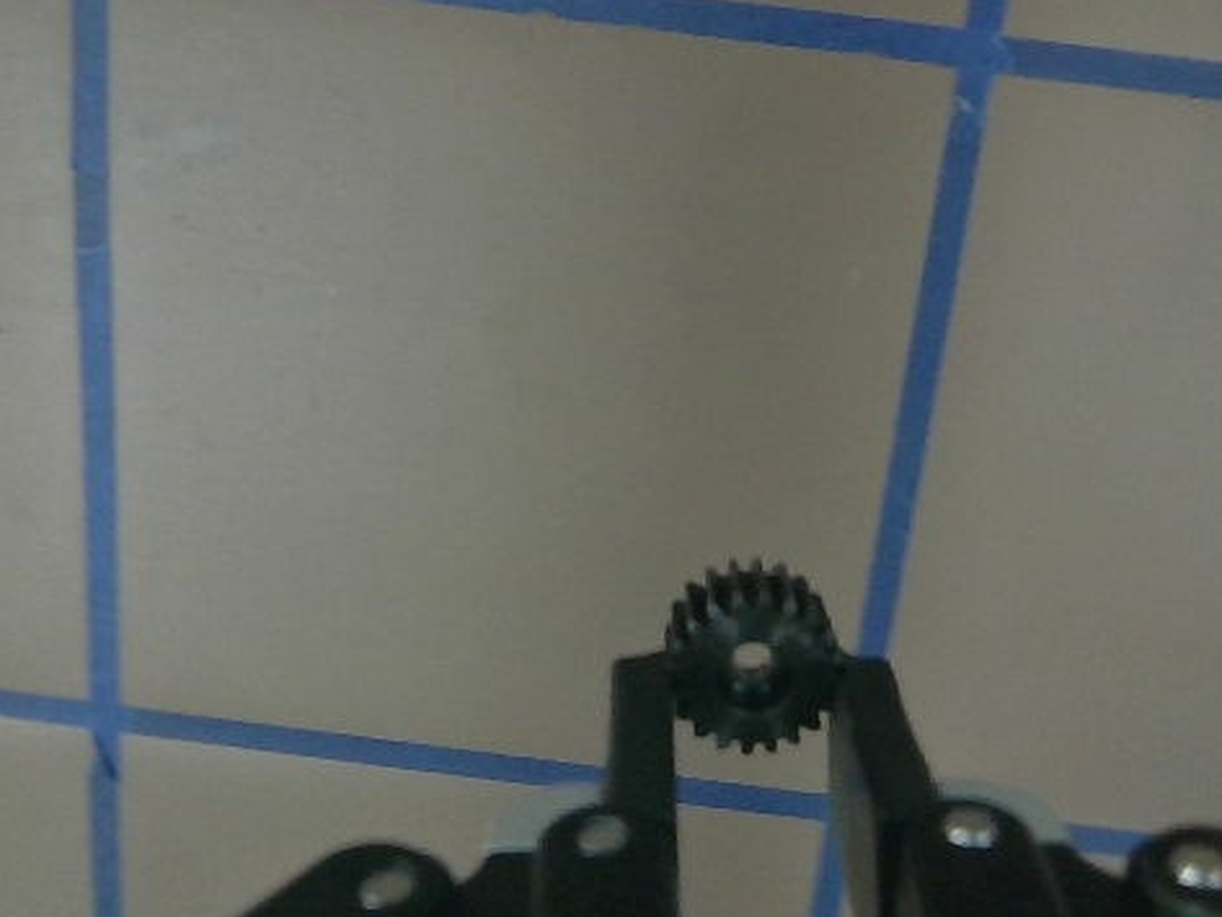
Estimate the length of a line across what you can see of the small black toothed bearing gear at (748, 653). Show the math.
True span ≈ 2.3 cm
Opposite edges: (716, 571), (783, 739)
Span in the image = √((783 − 716)² + (739 − 571)²) = 181 px
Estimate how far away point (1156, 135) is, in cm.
32.0
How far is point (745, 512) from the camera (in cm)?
35.7
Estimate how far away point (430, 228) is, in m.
0.337
